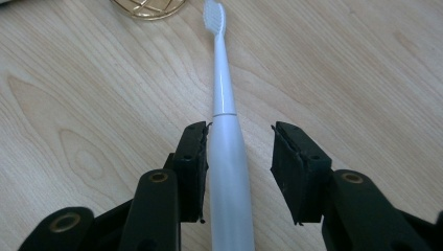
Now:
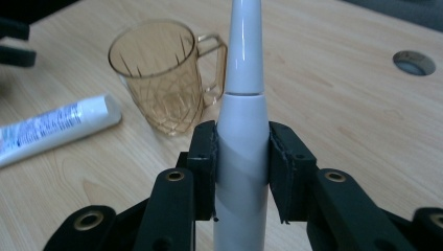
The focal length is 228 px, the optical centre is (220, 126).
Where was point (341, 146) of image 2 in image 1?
[391, 62]
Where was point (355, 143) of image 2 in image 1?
[413, 59]
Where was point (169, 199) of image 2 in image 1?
on the gripper
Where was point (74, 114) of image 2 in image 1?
out of view
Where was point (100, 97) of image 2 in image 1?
out of view
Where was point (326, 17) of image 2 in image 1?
out of view
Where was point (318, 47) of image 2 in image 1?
out of view
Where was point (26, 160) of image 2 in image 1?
out of view
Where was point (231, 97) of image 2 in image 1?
moved
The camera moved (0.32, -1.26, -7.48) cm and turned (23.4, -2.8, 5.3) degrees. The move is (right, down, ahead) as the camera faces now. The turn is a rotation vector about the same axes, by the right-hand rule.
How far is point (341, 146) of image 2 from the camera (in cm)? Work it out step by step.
Match in image 1: (391, 62)
Lens distortion: small
With the camera's turn undone = (391, 62) rotated by (-23.4, 2.8, -5.3) degrees = (399, 140)
Disparity in x = 399 - 341 = 58 px
Pixels from centre = 399 - 220 = 179 px
Depth = (focal length · move right - pixels from centre · move ahead) / disparity = (228 · 0.32 - 179 · (-7.48)) / 58 = (72.96 - (-1338.92)) / 58 = 1411.88 / 58 = 24.3 cm
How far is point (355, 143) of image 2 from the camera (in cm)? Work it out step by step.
Match in image 1: (413, 59)
Lens distortion: small
With the camera's turn undone = (413, 59) rotated by (-23.4, 2.8, -5.3) degrees = (420, 135)
Disparity in x = 420 - 355 = 65 px
Pixels from centre = 420 - 220 = 200 px
Depth = (focal length · move right - pixels from centre · move ahead) / disparity = (228 · 0.32 - 200 · (-7.48)) / 65 = (72.96 - (-1496)) / 65 = 1568.96 / 65 = 24.1 cm
